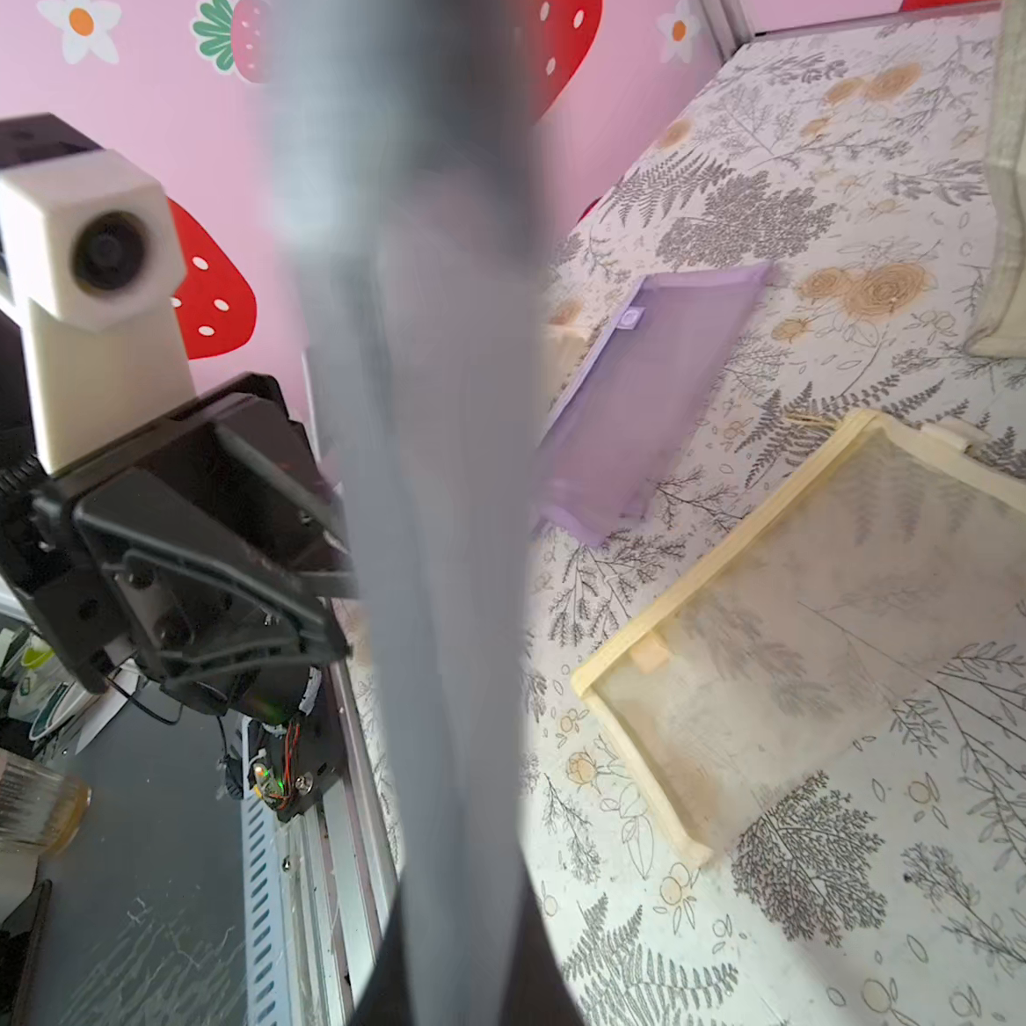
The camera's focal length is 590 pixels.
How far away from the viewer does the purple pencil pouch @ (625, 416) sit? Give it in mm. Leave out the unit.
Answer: 452
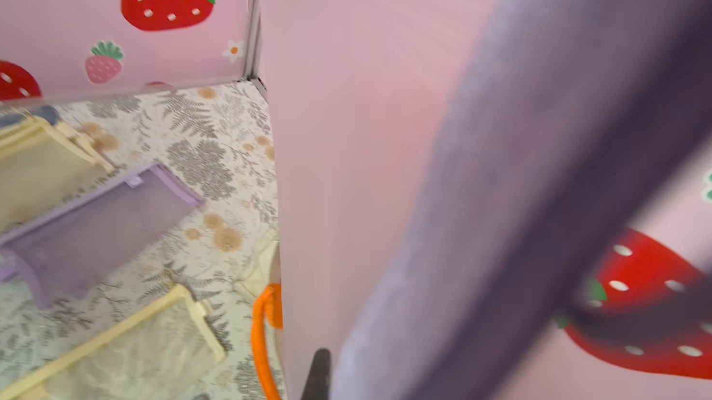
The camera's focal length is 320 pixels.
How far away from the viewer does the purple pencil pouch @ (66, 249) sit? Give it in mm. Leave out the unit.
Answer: 446
